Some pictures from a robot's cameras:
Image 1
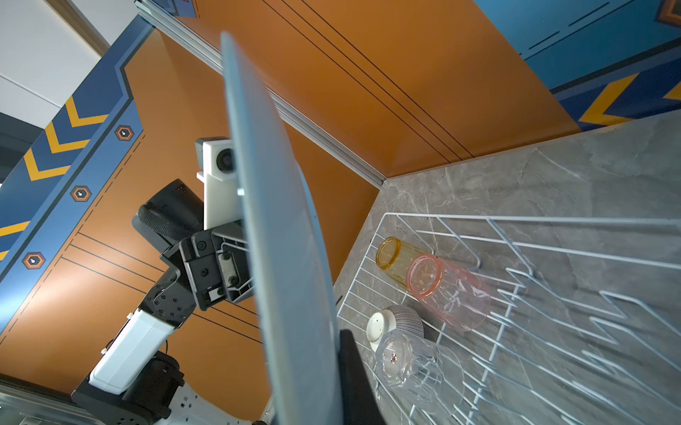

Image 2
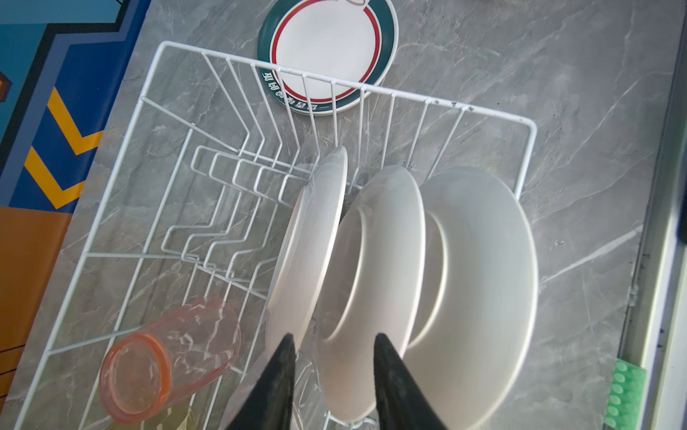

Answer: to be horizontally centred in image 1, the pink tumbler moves left.
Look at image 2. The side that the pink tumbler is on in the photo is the left.
